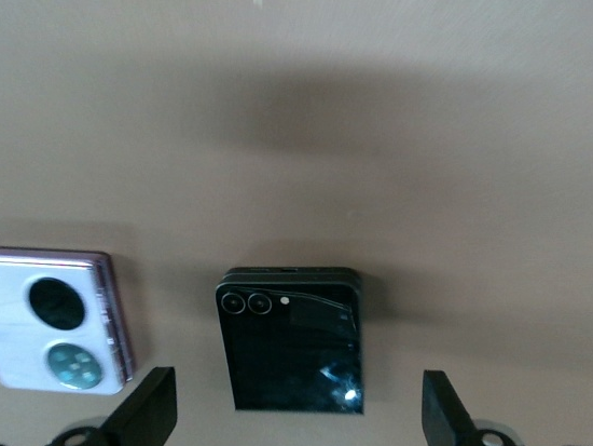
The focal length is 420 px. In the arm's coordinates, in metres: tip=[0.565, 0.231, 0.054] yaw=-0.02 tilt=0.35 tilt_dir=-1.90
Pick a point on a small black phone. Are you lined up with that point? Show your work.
Small black phone: pixel (291, 326)
Where the gripper would land: (315, 312)
Error right in the picture ≈ -0.012 m
Error up in the picture ≈ -0.009 m
Picture right, in the arm's axes = (cos(yaw), sin(yaw)) = (cos(-0.02), sin(-0.02)) = (1.000, -0.020)
Picture up, in the arm's axes = (-sin(yaw), cos(yaw)) = (0.020, 1.000)
Move = error right × picture right + error up × picture up = -0.012 × (1.000, -0.020) + (-0.009) × (0.020, 1.000) = (-0.012, -0.009) m
Goal = tip + move = (0.565, 0.231) + (-0.012, -0.009) = (0.553, 0.222) m
Length of the move = √((-0.012)² + (-0.009)²) = 0.015 m
Lined up (within 0.02 m)? 0.015 < 0.02, so yes
